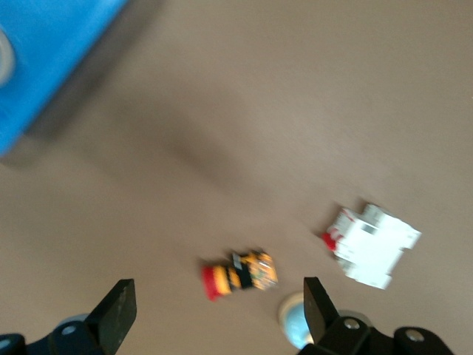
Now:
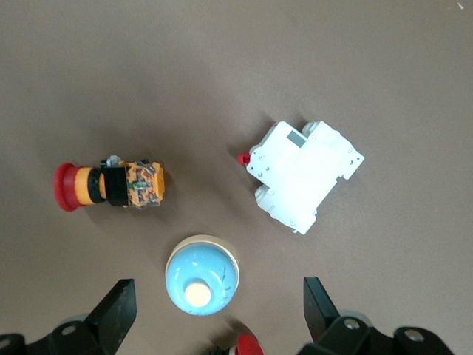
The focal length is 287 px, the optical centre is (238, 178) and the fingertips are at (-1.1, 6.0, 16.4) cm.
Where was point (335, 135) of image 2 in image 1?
[396, 221]
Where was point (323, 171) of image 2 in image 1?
[388, 244]
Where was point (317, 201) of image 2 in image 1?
[389, 267]
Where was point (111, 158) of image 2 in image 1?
[234, 258]
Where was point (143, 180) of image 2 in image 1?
[262, 272]
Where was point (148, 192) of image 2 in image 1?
[268, 279]
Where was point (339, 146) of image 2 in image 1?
[400, 227]
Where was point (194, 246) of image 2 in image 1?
[302, 305]
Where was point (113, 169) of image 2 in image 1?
[240, 268]
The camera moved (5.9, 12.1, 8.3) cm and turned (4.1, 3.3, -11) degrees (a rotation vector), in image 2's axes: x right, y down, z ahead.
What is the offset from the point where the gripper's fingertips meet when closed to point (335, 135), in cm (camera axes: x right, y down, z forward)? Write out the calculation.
Match in image 1: (396, 221)
Lens distortion: small
With the camera's turn undone = (396, 221) rotated by (-4.1, -3.3, 11) degrees = (365, 268)
Disparity in y = 268 - 135 = 133 px
Pixels from centre = 268 - 178 = 90 px
Depth = (focal length · move down - pixels from centre · move ahead) / disparity = (287 · 12.1 - 90 · 8.3) / 133 = (3472.7 - 747) / 133 = 2725.7 / 133 = 20.5 cm
Right of the camera = (x - centre x) · depth / focal length = (335 - 238) · 20.5 / 287 = 6.9 cm
Down from the camera = (y - centre y) · depth / focal length = (135 - 178) · 20.5 / 287 = -3.1 cm
Offset = (right, down, depth) - fingertips = (6.9, -3.1, 20.5) - (-1.1, 6.0, 16.4) = (8.0, -9.1, 4.1) cm
Between the fingers? no
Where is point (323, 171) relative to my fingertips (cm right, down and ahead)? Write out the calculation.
Match in image 1: (388, 244)
Lens distortion: small
With the camera's turn undone = (388, 244) rotated by (-4.1, -3.3, 11) degrees = (354, 290)
Disparity in y = 290 - 171 = 119 px
Pixels from centre = 290 - 178 = 112 px
Depth = (focal length · move down - pixels from centre · move ahead) / disparity = (287 · 12.1 - 112 · 8.3) / 119 = (3472.7 - 929.6) / 119 = 2543.1 / 119 = 21.4 cm
Right of the camera = (x - centre x) · depth / focal length = (323 - 238) · 21.4 / 287 = 6.3 cm
Down from the camera = (y - centre y) · depth / focal length = (171 - 178) · 21.4 / 287 = -0.5 cm
Offset = (right, down, depth) - fingertips = (6.3, -0.5, 21.4) - (-1.1, 6.0, 16.4) = (7.4, -6.5, 5.0) cm
Between the fingers? no
